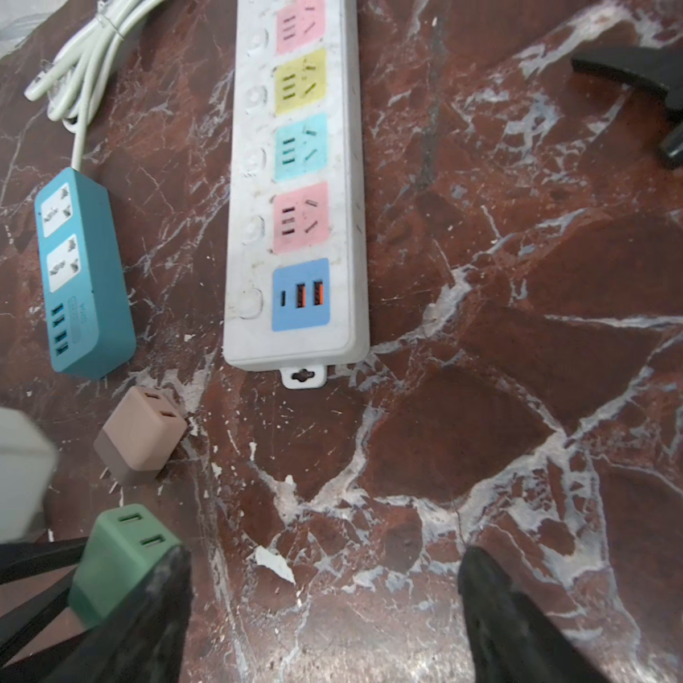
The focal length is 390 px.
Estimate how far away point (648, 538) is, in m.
0.153
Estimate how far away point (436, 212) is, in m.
0.214
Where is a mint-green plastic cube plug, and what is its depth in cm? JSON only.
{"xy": [119, 555], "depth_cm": 17.2}
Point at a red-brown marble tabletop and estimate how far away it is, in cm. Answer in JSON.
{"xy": [617, 354], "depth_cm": 16.9}
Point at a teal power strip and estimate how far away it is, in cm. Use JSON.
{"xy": [85, 278], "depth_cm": 27.9}
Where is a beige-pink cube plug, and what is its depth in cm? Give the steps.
Pixel: (140, 437)
Opposite edges: (110, 415), (170, 456)
Size in pixels = √((170 - 110)² + (456 - 415)²) = 73 px
Real size ≈ 4.5 cm
Distance = focal length · real size / size in pixels = 390 · 4.5 / 73 = 24.0 cm
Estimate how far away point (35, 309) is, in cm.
35.0
